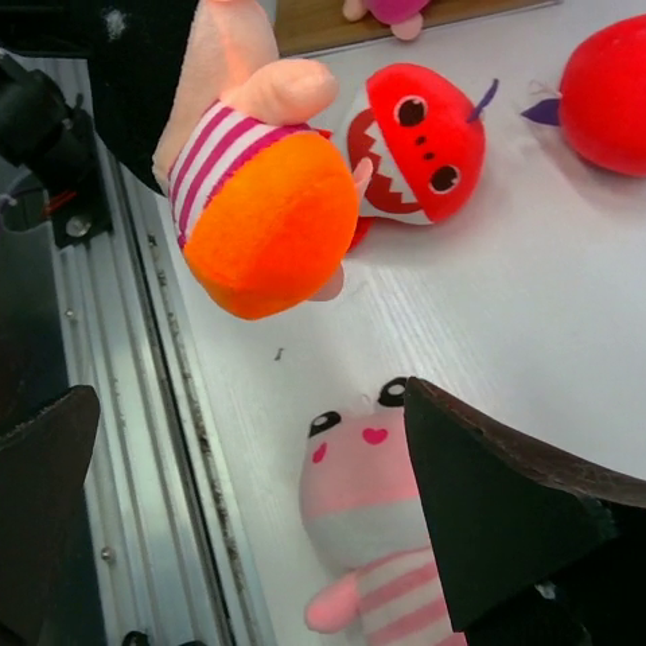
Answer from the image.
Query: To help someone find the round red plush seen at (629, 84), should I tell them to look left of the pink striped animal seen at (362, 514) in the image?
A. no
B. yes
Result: A
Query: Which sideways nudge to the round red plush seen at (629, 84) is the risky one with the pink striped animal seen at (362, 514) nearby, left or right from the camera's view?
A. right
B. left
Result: B
